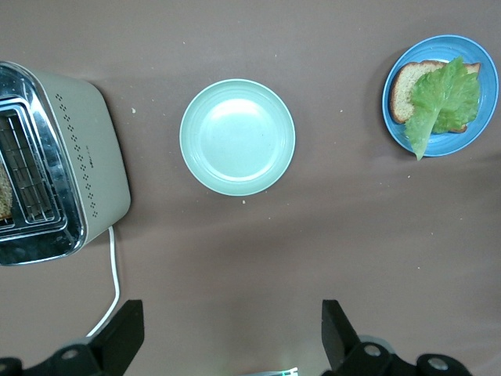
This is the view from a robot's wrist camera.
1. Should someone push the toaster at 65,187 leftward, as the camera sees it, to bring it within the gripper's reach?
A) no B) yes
A)
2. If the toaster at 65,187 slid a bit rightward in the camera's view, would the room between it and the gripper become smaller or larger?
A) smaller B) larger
A)
